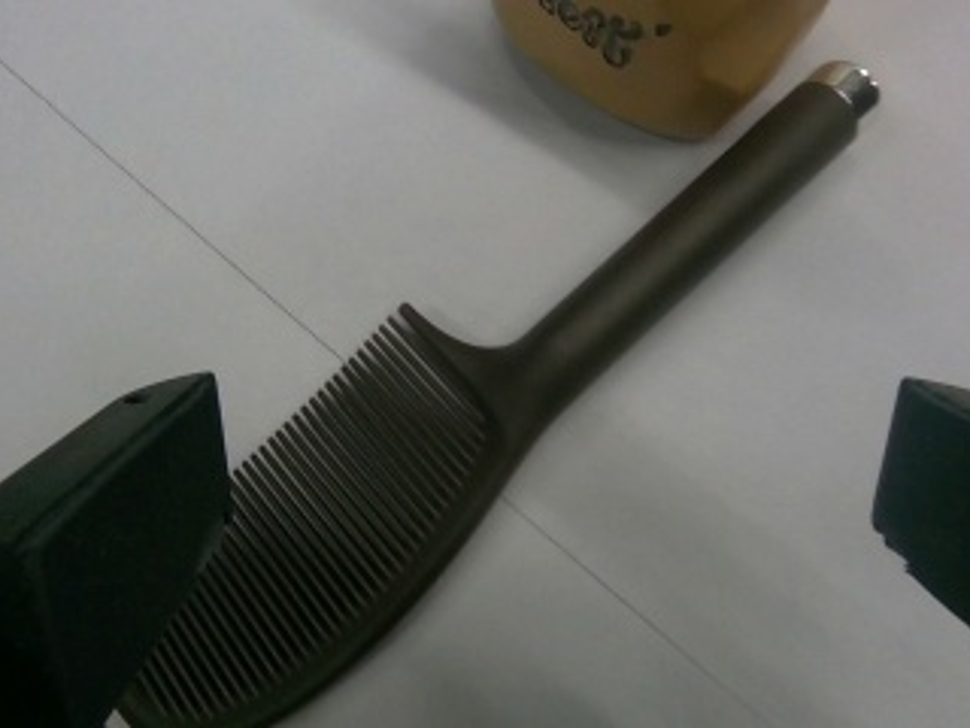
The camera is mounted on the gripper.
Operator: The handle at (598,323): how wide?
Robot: 1.7cm
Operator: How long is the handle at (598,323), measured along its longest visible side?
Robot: 10.9cm
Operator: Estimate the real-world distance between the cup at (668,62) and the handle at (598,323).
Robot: 5.8cm
